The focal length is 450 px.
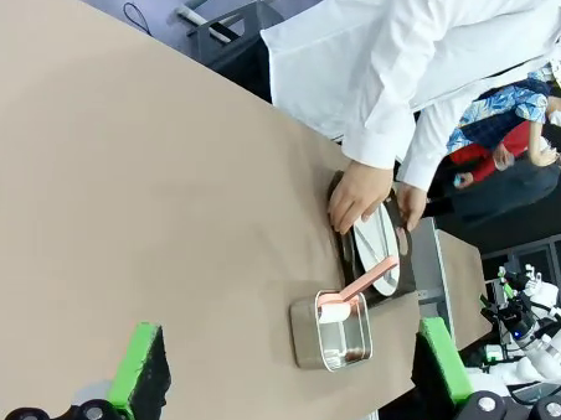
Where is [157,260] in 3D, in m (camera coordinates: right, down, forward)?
(-0.139, 0.057, 0.493)

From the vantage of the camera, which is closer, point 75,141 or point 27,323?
point 27,323

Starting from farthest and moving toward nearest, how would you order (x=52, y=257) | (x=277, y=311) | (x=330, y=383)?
(x=330, y=383)
(x=277, y=311)
(x=52, y=257)

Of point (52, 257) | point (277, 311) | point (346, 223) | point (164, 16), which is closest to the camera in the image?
point (52, 257)

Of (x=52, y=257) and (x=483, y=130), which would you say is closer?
(x=52, y=257)

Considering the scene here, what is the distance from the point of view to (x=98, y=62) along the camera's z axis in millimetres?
486

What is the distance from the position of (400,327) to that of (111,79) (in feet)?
2.872

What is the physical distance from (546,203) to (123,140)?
16.085 feet

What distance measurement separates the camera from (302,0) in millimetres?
3158

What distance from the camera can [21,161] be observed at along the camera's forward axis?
0.377m

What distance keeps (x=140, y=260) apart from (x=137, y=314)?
0.195 feet

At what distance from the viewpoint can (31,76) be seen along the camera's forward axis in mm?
403

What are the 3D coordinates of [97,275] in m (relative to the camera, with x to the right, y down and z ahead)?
(-0.182, 0.065, 0.421)

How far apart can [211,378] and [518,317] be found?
936 mm

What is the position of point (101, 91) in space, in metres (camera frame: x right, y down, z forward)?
(-0.207, -0.137, 0.481)

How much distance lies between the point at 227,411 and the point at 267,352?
117 mm

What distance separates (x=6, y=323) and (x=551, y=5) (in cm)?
96.4

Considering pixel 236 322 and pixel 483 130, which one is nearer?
pixel 236 322

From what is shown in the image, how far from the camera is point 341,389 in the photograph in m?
0.751

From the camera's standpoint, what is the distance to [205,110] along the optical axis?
637 millimetres

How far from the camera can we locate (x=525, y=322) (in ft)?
3.549

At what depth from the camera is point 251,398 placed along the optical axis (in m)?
0.557

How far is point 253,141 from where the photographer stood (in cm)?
72.4
